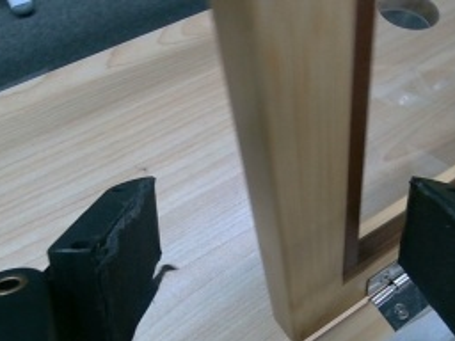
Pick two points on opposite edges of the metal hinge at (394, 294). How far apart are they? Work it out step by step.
Physical size ≈ 1.8 cm
Edge pixels: (378, 274), (412, 317)
Apparent size = √((412 − 378)² + (317 − 274)²) = 55 px
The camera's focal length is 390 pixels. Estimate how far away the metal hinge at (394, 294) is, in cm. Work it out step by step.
Depth = focal length × physical size ÷ apparent size = 390 × 1.8 ÷ 55 = 12.8 cm
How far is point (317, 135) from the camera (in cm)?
6.8
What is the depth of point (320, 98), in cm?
6.3
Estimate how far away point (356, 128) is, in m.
0.07
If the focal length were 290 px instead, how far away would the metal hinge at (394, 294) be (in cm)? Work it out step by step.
Depth = focal length × physical size ÷ apparent size = 290 × 1.8 ÷ 55 = 9.5 cm
